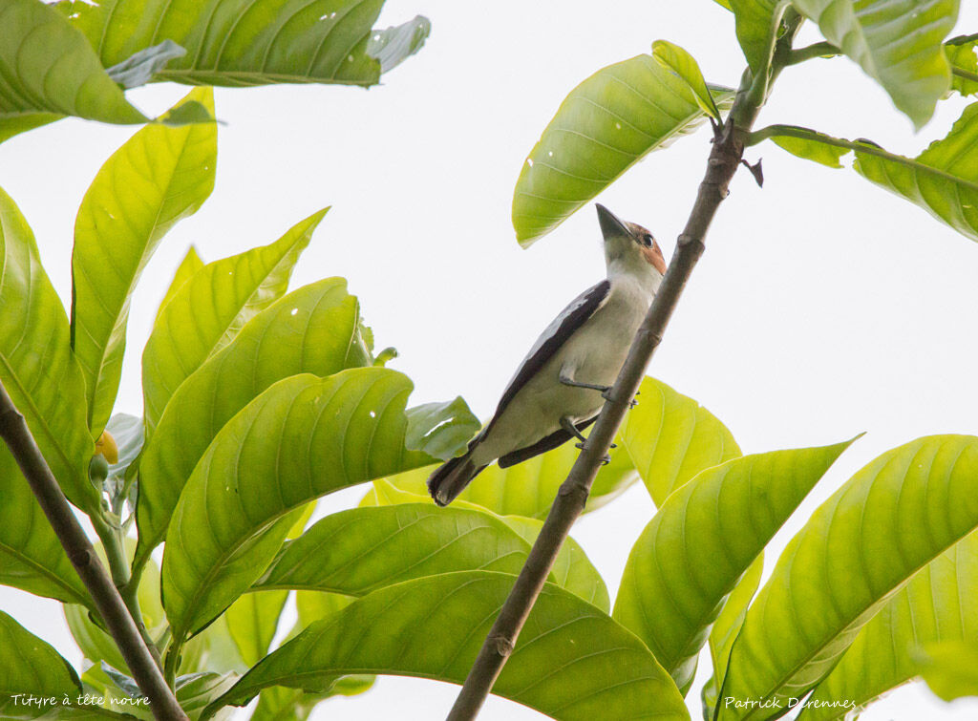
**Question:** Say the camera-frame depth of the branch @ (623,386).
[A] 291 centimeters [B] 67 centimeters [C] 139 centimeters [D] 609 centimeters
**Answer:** [B] 67 centimeters

